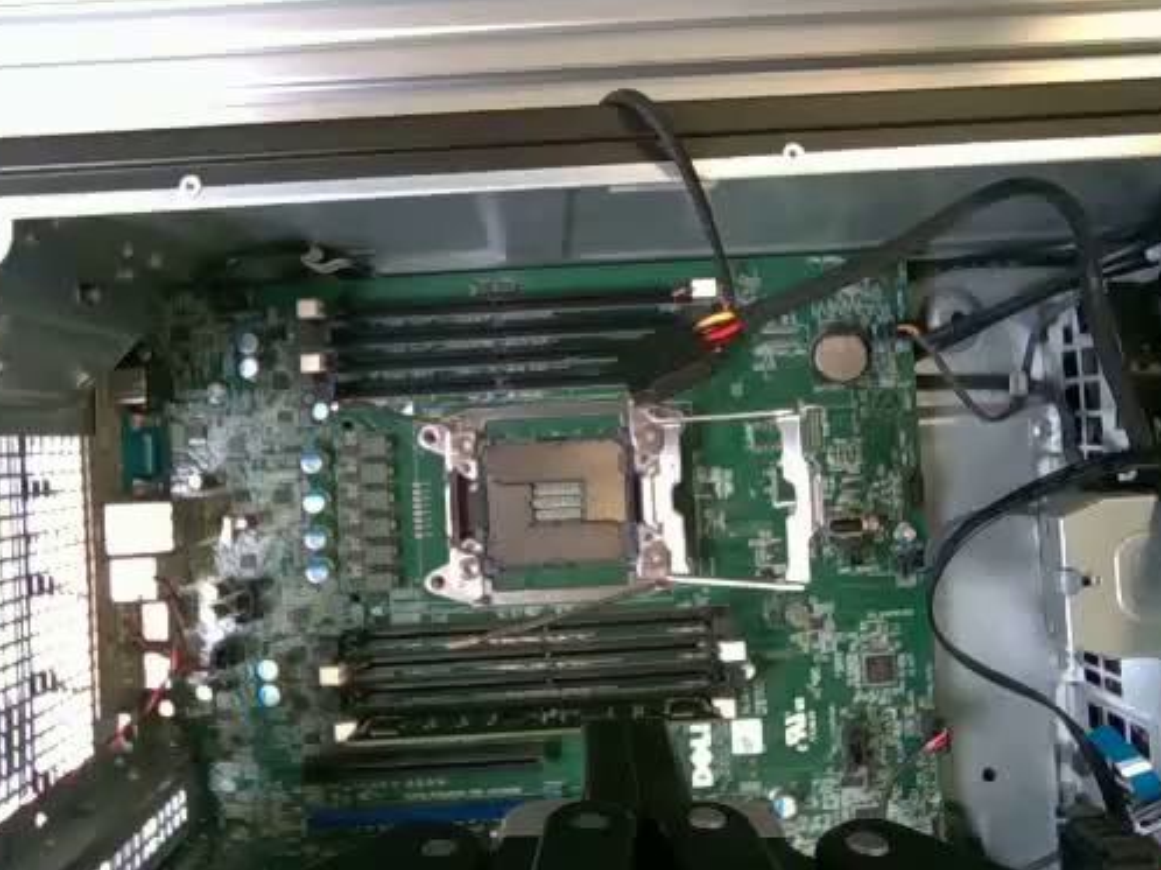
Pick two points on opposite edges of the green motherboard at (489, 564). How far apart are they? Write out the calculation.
Actual size: about 28.4 cm
Opposite edges: (189, 577), (921, 547)
Apparent size = sqrt((921 - 189)^2 + (577 - 547)^2) = 733 px
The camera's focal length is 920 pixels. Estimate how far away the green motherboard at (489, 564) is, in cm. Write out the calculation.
Distance = focal length * actual size / apparent size = 920 * 28.4 / 733 = 35.6 cm
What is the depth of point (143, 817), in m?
0.305
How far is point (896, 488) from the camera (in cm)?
36.0
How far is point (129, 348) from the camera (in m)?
0.309
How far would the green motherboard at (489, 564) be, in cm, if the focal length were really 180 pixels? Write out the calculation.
Distance = focal length * actual size / apparent size = 180 * 28.4 / 733 = 7.0 cm
